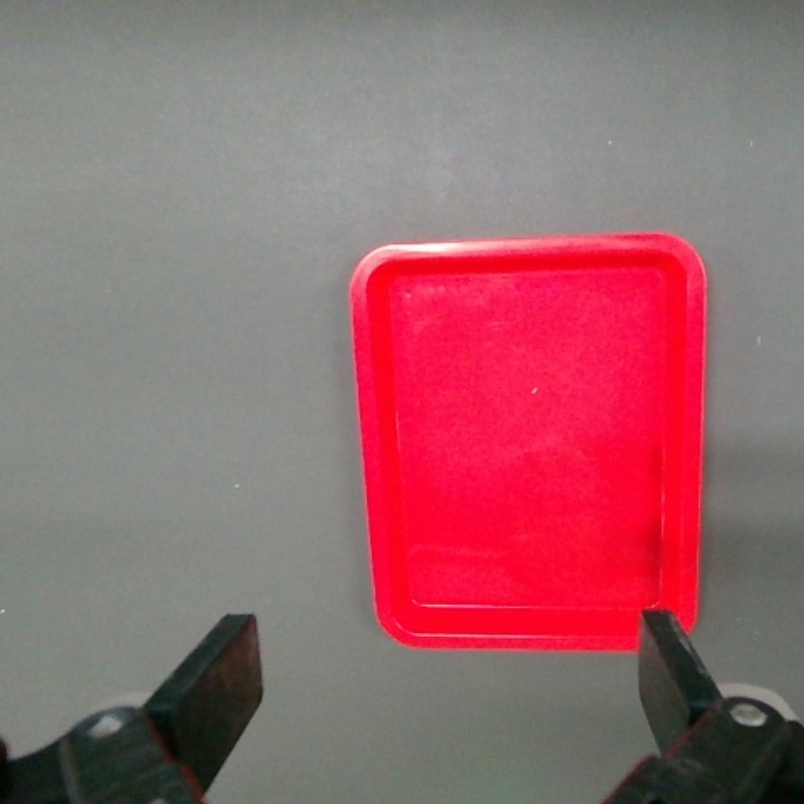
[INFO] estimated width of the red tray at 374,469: 27 centimetres
